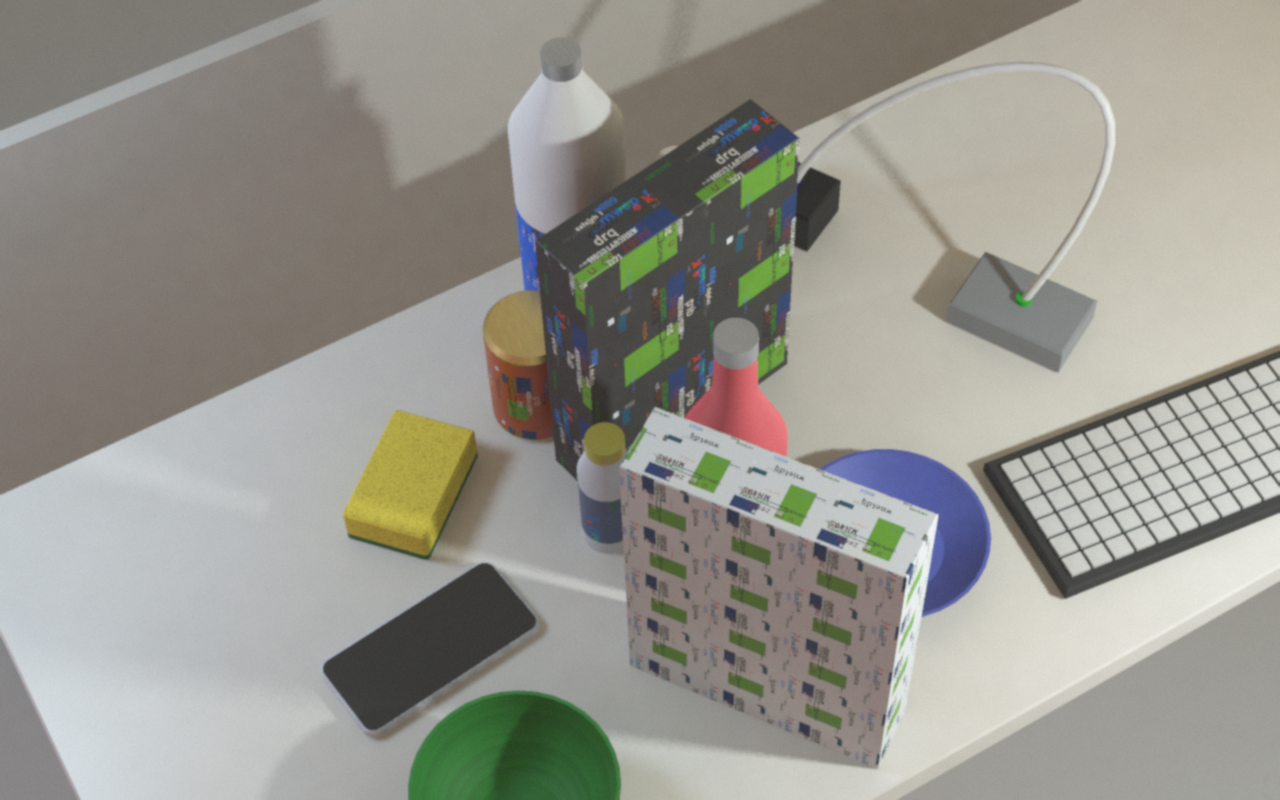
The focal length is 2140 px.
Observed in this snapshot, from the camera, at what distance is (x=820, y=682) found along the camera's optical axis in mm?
1493

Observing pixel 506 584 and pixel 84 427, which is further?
pixel 84 427

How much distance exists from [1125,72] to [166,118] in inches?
33.99

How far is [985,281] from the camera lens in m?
1.785

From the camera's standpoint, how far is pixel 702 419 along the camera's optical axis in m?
1.473

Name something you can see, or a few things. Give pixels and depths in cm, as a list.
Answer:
- bottle (602, 488): 159.5 cm
- can (518, 366): 164.8 cm

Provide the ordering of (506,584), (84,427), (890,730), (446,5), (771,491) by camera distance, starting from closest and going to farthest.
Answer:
(771,491), (890,730), (506,584), (446,5), (84,427)

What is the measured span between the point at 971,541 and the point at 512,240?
0.753 metres

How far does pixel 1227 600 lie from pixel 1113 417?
0.174 metres

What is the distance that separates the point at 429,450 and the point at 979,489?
1.431ft

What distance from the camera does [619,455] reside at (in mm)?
1579

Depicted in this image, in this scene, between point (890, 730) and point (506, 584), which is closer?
point (890, 730)

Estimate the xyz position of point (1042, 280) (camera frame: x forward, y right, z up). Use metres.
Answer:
(1.747, 0.329, 0.098)

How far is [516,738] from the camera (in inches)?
61.15

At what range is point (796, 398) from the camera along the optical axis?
68.96 inches

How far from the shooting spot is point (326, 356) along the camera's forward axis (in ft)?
5.864

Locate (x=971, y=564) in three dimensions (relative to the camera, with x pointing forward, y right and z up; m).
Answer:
(1.633, 0.253, -0.126)

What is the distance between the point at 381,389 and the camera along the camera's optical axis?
1.766m
